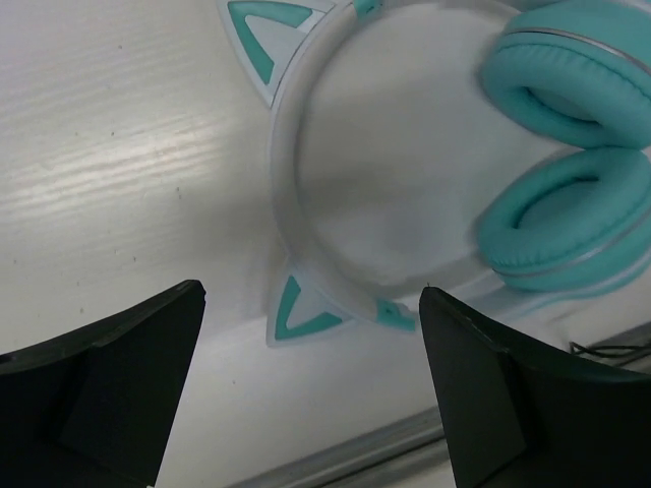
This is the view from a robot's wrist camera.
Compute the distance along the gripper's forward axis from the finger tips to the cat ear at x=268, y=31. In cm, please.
10.9 cm
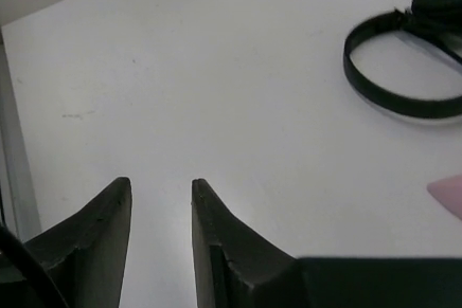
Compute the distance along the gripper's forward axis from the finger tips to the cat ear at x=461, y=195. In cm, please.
9.5 cm
